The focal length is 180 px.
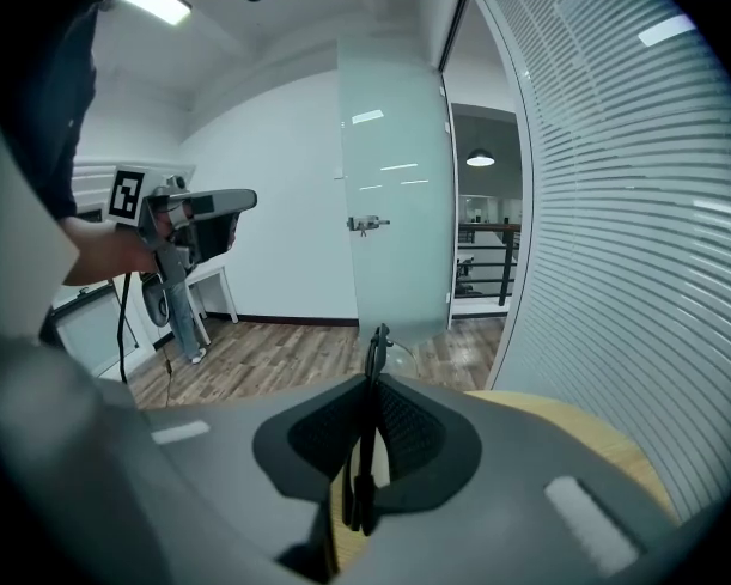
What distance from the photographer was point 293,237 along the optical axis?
158.6cm

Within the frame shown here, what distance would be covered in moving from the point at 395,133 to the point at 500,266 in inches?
63.38

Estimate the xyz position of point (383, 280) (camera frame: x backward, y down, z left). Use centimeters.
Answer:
(-110.3, -7.3, -11.0)

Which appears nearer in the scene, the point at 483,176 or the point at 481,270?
the point at 481,270

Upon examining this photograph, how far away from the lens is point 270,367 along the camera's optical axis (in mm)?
1345

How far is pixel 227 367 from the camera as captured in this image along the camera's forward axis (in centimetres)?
132.0

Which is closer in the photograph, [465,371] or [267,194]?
[465,371]

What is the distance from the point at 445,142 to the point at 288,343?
2158 mm

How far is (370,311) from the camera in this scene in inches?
44.26

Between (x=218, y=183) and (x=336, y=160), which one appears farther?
(x=218, y=183)

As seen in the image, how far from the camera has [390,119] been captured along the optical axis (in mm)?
810

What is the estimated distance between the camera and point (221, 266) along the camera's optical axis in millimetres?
1827

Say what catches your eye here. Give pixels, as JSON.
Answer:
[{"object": "frosted glass door", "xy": [395, 188]}]

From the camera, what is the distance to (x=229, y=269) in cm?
184.4

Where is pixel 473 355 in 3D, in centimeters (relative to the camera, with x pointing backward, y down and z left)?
(-127.7, 51.5, -85.5)

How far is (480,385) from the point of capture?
1.017 meters

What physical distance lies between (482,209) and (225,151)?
3.356 metres

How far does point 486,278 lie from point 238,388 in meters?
2.501
